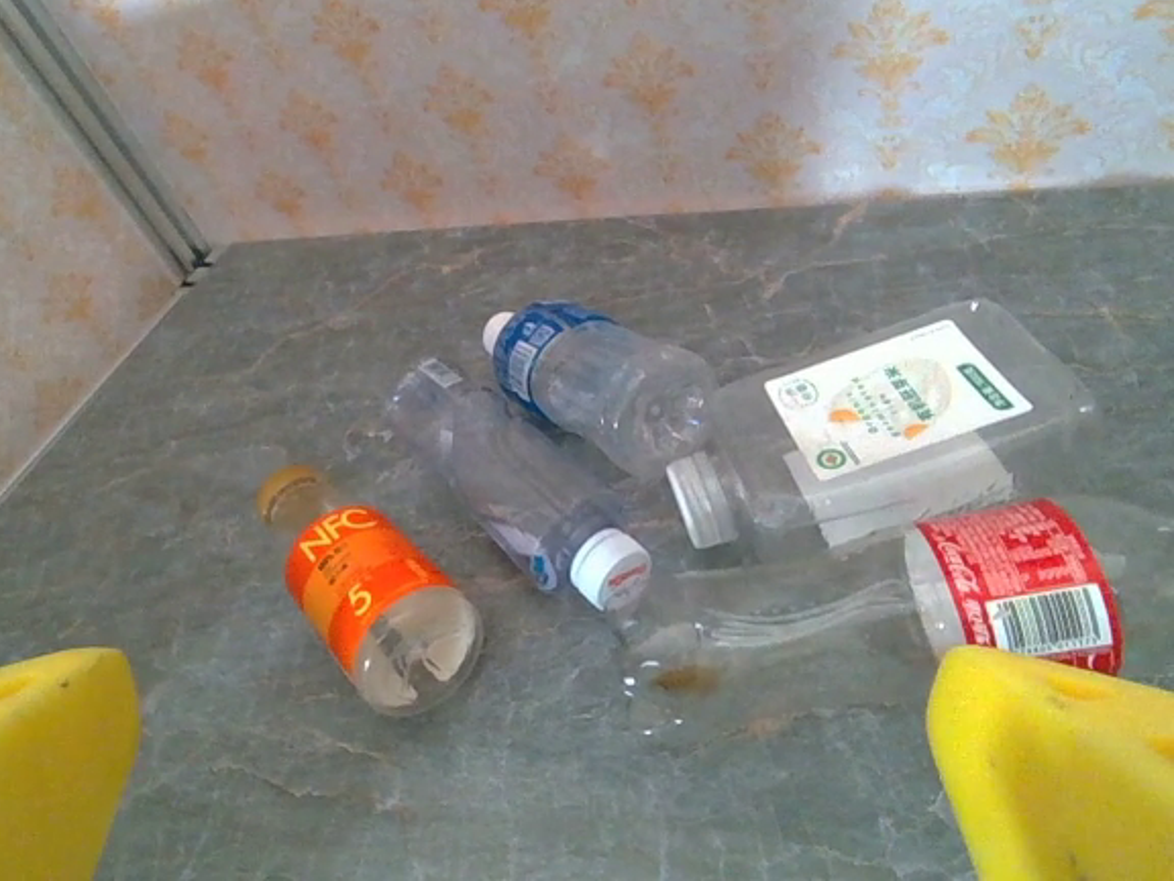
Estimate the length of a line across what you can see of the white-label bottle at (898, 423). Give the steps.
Physical size ≈ 16.4 cm
Edge pixels: (671, 483), (1077, 377)
Size in the image = √((1077 − 671)² + (483 − 377)²) = 420 px
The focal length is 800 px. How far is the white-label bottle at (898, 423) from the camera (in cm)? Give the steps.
Distance from the camera = focal length × physical size ÷ size in the image = 800 × 16.4 ÷ 420 = 31.2 cm
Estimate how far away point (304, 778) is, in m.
0.348
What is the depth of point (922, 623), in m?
0.263
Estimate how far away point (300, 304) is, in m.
0.634
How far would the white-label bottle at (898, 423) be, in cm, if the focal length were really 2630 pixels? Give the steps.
Distance from the camera = focal length × physical size ÷ size in the image = 2630 × 16.4 ÷ 420 = 102.7 cm
